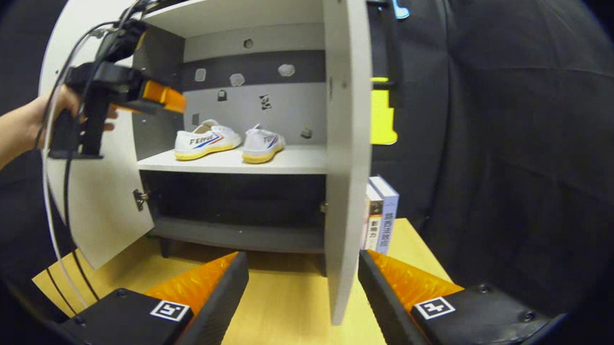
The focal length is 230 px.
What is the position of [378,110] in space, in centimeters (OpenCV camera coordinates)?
(28.7, -27.4, 84.3)

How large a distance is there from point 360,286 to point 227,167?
44.1 centimetres

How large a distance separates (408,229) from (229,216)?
2.020ft

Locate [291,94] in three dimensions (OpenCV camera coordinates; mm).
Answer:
(-46, -265, 644)

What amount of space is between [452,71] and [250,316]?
1224 millimetres

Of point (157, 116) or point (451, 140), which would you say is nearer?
point (157, 116)

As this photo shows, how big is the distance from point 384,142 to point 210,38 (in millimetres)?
799

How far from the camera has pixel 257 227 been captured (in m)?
0.55

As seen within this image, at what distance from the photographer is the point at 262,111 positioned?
66.5 centimetres

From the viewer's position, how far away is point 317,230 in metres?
0.54

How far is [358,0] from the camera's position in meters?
0.12

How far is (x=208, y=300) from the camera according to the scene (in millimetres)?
85

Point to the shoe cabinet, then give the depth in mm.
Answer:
[243, 6], 409 mm

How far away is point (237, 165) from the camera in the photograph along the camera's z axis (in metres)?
0.44

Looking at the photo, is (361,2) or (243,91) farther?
(243,91)

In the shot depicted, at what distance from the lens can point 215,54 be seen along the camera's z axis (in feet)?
1.98

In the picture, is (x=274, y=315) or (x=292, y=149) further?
(x=292, y=149)

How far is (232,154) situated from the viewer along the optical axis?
0.54m
